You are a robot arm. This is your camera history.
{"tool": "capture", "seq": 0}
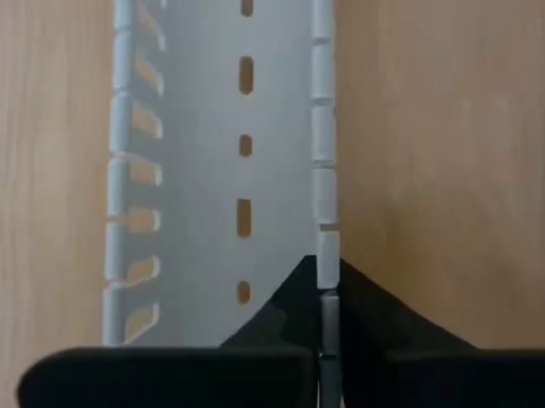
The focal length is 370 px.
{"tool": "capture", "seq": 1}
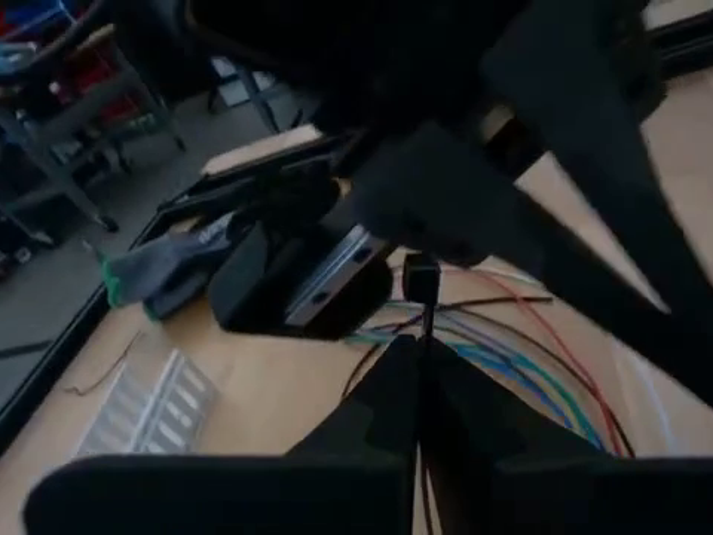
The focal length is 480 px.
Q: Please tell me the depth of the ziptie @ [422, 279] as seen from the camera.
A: About 106 millimeters.
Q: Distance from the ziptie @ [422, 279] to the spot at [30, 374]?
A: About 484 millimeters.
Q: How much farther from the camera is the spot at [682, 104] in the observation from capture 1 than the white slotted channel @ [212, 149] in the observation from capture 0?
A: 237 millimeters.
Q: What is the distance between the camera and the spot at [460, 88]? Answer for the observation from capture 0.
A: About 125 millimeters.
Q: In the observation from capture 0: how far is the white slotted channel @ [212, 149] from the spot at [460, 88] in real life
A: About 91 millimeters.
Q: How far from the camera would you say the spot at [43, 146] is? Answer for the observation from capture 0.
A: About 164 millimeters.
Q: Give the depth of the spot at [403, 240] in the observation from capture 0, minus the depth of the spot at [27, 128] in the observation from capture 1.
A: -2945 millimeters.
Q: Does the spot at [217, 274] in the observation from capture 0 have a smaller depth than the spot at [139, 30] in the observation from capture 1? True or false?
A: True.
